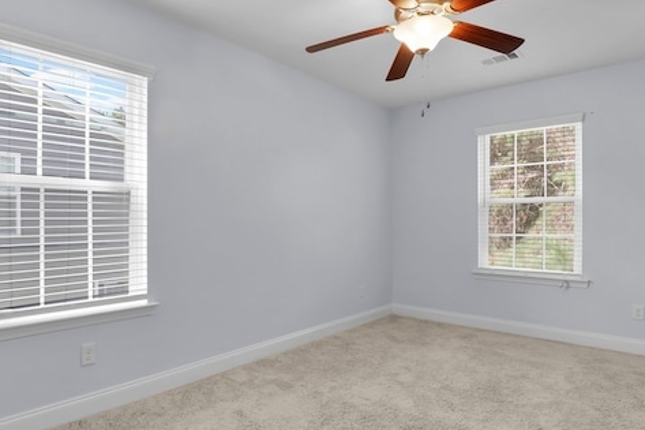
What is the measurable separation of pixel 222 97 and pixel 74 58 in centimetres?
112

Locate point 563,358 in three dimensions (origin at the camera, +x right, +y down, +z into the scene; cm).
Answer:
(200, 121, 382)

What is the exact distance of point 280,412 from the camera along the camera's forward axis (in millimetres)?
2552

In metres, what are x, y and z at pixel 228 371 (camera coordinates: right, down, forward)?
(-0.72, 1.20, 3.22)

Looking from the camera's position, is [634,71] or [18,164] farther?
[634,71]

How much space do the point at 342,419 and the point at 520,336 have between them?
270 centimetres

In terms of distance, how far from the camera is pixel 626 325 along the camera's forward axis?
409 centimetres

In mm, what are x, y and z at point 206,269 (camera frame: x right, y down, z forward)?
(-870, 408, 3149)

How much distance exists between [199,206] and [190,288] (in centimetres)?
60

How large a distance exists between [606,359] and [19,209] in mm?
4441

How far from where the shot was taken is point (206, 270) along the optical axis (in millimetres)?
3148

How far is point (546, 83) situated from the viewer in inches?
177

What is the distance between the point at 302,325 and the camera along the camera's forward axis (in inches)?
160

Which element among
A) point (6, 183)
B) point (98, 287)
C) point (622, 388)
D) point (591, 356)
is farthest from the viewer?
point (591, 356)

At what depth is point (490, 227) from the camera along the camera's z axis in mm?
4880

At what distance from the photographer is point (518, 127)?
4615 mm

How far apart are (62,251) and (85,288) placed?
11.0 inches

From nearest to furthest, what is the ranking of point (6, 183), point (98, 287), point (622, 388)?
point (6, 183), point (98, 287), point (622, 388)

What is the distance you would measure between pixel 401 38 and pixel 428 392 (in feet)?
7.31

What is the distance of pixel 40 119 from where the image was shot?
226cm

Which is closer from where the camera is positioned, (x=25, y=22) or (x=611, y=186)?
(x=25, y=22)

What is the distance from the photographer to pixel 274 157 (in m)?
3.80

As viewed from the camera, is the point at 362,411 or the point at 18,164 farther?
the point at 362,411
